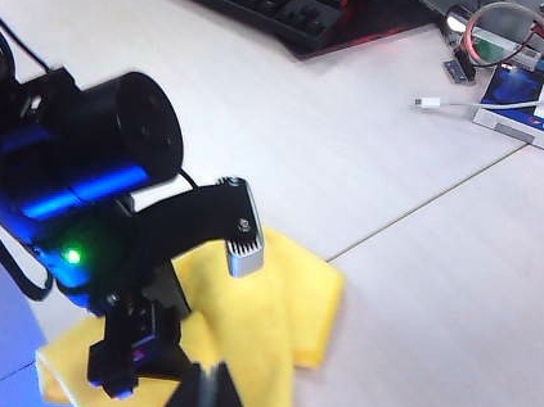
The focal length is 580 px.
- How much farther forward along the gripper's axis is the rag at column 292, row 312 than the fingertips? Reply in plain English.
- Along the tool axis, the rag at column 292, row 312 sits beyond the tool tip by 0.255 m.
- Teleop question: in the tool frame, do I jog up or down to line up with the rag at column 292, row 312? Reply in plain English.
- To aim directly at the rag at column 292, row 312, the end effector must shift, in its own frame, down.
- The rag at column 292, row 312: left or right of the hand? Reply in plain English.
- For alignment with the rag at column 292, row 312, the direction of travel is right.
